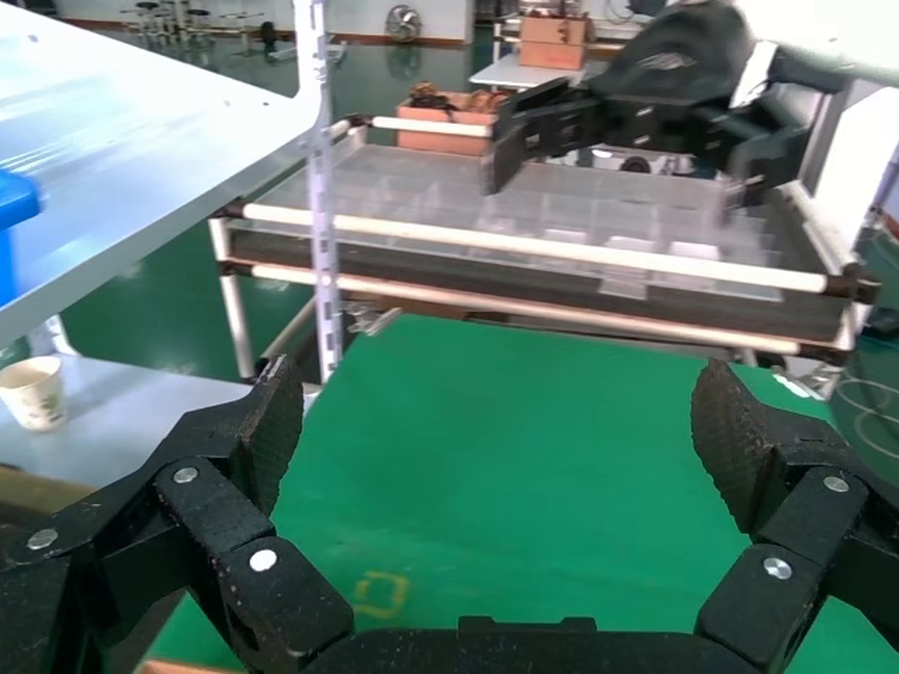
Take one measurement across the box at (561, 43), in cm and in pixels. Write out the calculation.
Real span ≈ 45.2 cm
Opposite edges: (520, 42), (586, 44)
Span in pixels = √((586 − 520)² + (44 − 42)²) = 66 px
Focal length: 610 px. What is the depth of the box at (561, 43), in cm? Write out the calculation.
Distance from the camera = focal length × real span / span in pixels = 610 × 45.2 / 66 = 417.8 cm
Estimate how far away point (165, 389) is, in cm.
89.9
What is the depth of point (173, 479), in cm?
10.6
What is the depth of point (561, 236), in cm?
108.1
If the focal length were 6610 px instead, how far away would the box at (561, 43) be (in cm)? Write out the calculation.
Distance from the camera = focal length × real span / span in pixels = 6610 × 45.2 / 66 = 4526.8 cm
